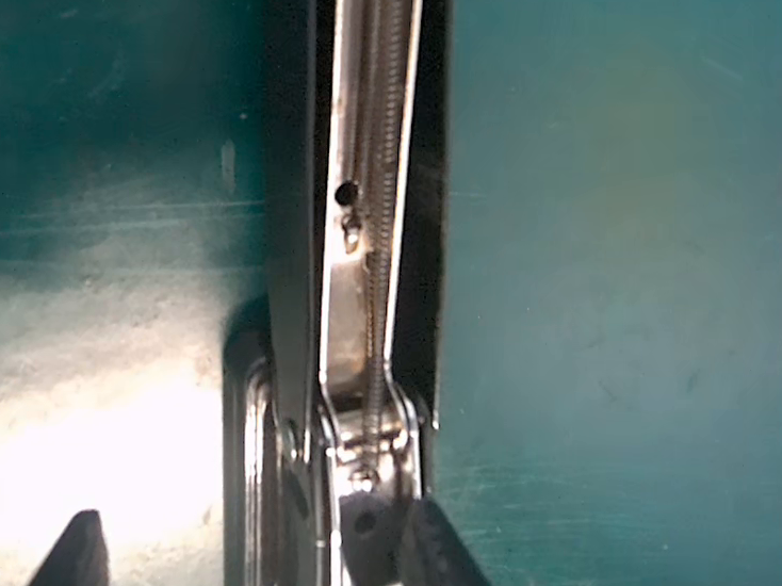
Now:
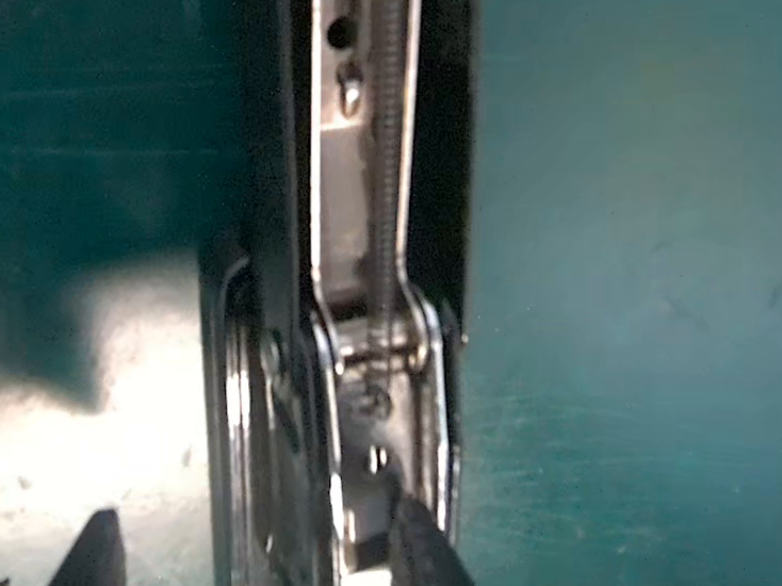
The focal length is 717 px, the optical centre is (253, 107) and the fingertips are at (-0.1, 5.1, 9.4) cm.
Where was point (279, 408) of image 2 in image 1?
[288, 479]
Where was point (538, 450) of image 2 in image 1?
[496, 512]
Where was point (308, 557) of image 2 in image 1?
out of view
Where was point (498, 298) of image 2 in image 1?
[464, 386]
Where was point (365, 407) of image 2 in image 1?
[359, 481]
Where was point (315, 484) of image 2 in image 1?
[317, 542]
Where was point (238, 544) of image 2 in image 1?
out of view
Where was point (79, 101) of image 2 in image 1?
[138, 232]
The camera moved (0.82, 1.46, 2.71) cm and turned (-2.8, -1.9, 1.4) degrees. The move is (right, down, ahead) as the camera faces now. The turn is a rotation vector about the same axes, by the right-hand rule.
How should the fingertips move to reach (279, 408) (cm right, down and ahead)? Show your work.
In image 1: (288, 479)
Lens distortion: small
Without the rotation = (288, 479) rotated by (2.8, 1.9, -1.4) degrees = (319, 435)
Shift in x = 319 - 279 = 40 px
Pixels from centre = 319 - 253 = 66 px
Depth = (focal length * move right - pixels from centre * move ahead) / shift = (717 * 0.82 - 66 * 2.71) / 40 = (587.94 - 178.86) / 40 = 409.08 / 40 = 10.2 cm
Right of the camera ≈ 0.4 cm
Down from the camera ≈ 4.0 cm
From the fingertips = (right, down, depth) - fingertips = (0.4, 4.0, 10.2) - (-0.1, 5.1, 9.4) = (0.5, -1.1, 0.8) cm
Between the fingers? maybe
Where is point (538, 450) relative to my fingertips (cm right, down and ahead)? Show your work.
In image 1: (496, 512)
Lens distortion: small, but non-square pixels can throw off triangulation
Depth ≈ 13.2 cm
Right of the camera ≈ 5.3 cm
Down from the camera ≈ 5.9 cm
From the fingertips = (right, down, depth) - fingertips = (5.3, 5.9, 13.2) - (-0.1, 5.1, 9.4) = (5.4, 0.8, 3.8) cm
Between the fingers? no
